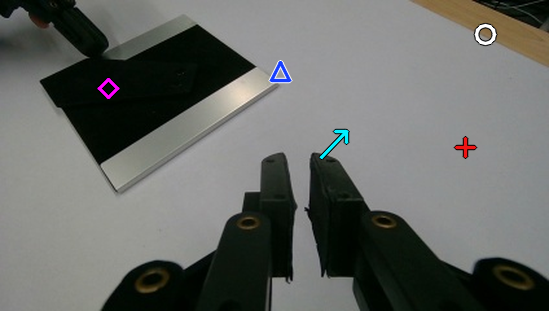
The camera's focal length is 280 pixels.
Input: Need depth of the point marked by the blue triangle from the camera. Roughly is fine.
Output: 26 cm
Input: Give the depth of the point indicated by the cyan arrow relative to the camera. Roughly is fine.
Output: 23 cm
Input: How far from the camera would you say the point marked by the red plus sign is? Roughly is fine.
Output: 22 cm
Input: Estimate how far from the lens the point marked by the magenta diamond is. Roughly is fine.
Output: 25 cm
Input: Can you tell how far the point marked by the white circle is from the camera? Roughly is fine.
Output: 31 cm
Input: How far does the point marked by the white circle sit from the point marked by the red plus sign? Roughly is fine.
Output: 18 cm
